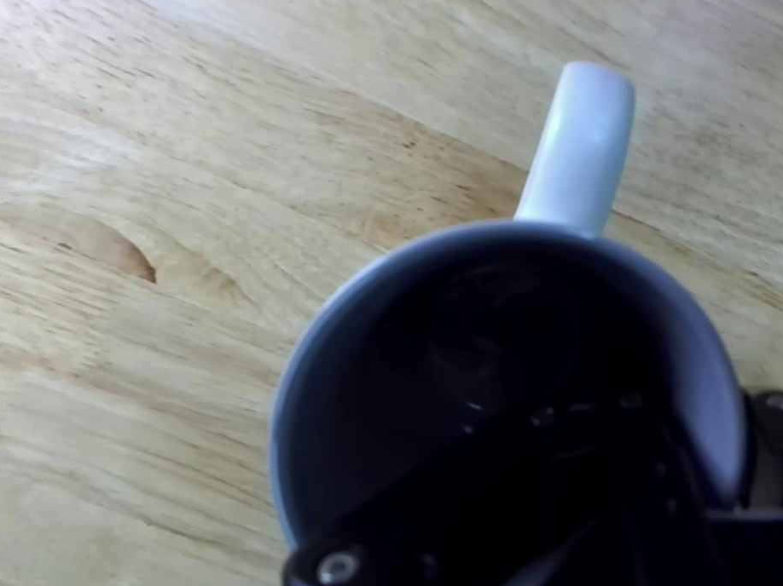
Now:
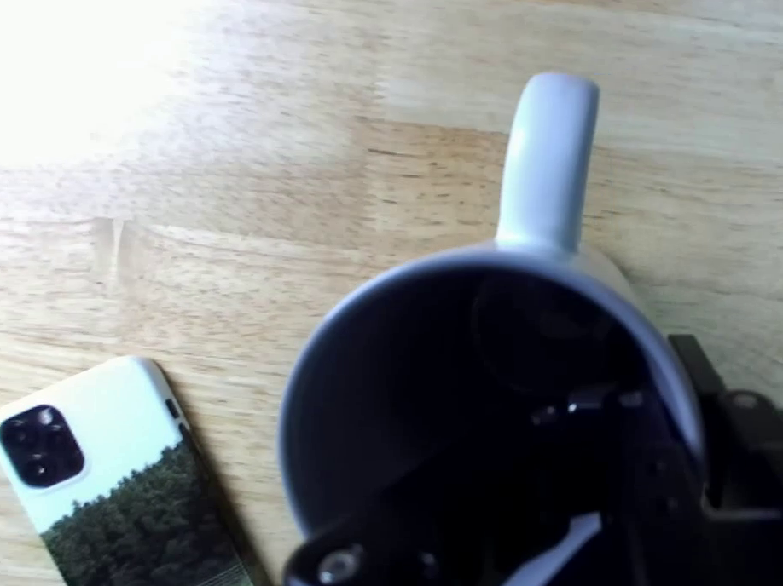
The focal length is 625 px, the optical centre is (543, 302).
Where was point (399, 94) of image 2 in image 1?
out of view
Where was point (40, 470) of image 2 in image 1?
out of view
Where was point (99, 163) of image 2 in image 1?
out of view
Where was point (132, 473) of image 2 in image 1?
out of view
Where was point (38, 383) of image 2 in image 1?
out of view
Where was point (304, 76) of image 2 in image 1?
out of view
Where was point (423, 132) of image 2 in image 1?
out of view
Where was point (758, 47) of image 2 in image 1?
out of view
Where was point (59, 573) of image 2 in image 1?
out of view
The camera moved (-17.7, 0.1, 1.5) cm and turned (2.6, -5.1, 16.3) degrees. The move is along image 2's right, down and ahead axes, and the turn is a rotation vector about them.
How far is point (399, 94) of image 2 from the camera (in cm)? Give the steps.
In image 1: out of view, so can't triangulate
Estimated depth ≈ 24.2 cm
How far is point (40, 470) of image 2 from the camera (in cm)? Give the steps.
In image 1: out of view, so can't triangulate
Estimated depth ≈ 25.4 cm
